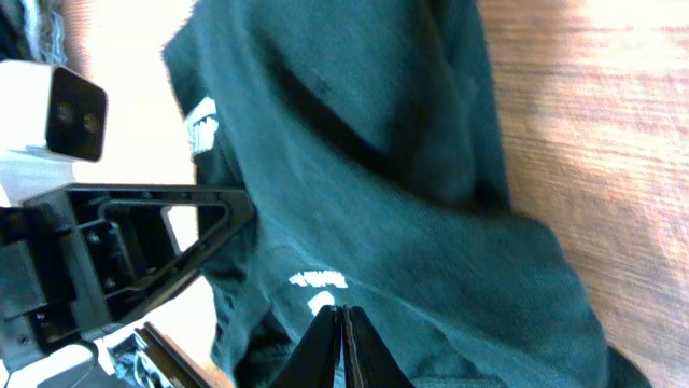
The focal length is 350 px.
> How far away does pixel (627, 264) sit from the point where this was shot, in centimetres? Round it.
10 centimetres.
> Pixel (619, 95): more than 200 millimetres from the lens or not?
No.
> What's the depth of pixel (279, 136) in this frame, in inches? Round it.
5 inches.
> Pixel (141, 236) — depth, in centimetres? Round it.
18 centimetres.
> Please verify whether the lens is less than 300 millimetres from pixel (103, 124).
Yes.
